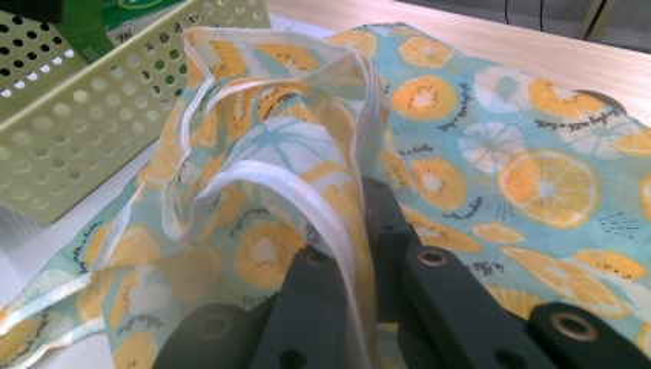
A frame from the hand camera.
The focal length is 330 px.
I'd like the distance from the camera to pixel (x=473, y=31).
Depth: 12.9 in.
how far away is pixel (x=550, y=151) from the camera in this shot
I'd estimate 8.2 in.
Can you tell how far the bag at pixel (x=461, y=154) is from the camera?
Somewhere near 8.8 in.
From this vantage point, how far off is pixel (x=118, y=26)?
Roughly 10.4 in.
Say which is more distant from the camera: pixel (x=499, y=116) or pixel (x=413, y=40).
Pixel (x=413, y=40) is further.
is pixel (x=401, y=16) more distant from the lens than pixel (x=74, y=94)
Yes.
